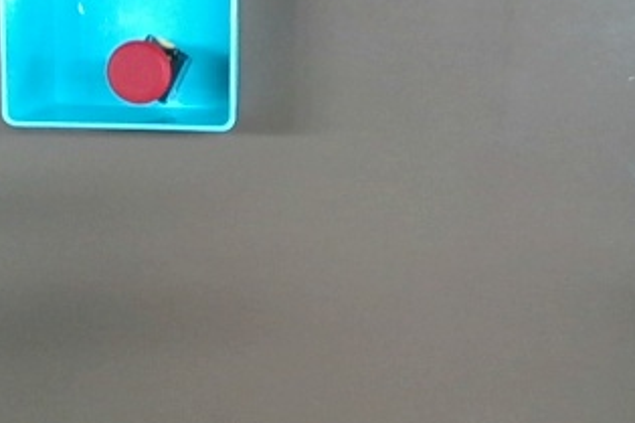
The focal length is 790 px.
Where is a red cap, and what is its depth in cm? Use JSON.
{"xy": [142, 61], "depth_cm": 47.4}
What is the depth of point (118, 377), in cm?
57.9
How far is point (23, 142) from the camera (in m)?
0.554
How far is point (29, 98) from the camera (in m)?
0.506
